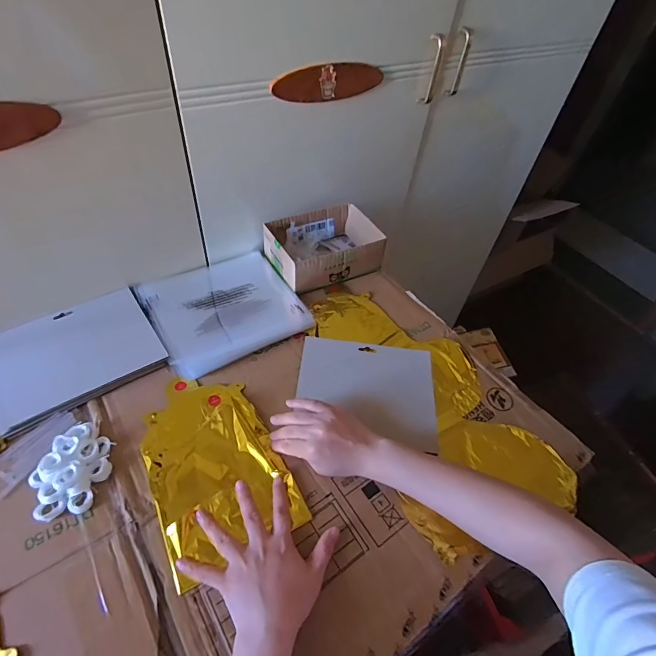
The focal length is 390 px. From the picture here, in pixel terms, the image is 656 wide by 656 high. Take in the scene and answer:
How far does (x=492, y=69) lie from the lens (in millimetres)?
1036

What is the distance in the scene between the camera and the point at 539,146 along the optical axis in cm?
107.0

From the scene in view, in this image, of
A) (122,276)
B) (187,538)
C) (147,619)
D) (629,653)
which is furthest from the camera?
(122,276)

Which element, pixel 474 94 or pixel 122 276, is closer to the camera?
pixel 122 276

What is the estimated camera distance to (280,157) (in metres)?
0.719

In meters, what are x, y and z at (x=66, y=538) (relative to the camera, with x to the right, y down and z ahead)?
(-0.274, 0.221, 0.410)

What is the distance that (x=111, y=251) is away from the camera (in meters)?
0.622

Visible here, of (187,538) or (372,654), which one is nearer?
(372,654)

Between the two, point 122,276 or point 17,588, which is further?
point 122,276

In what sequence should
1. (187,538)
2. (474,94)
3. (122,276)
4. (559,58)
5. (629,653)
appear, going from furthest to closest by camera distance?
(474,94), (559,58), (122,276), (187,538), (629,653)

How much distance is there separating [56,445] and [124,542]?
137 mm

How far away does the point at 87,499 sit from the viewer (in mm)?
431

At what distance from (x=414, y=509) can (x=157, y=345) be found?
1.340 ft

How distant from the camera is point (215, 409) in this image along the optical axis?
50.4 cm

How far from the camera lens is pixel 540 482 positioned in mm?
504

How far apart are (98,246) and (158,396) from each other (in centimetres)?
27.1

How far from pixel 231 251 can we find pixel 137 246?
16.1 centimetres

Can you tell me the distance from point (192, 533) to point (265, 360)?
24.2 centimetres

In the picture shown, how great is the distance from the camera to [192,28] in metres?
0.645

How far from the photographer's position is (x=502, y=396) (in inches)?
22.86

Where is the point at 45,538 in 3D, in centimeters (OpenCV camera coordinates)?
(-29.5, 22.0, 40.8)

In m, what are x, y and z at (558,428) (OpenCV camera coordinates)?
(0.329, 0.144, 0.558)

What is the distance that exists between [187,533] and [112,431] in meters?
0.163
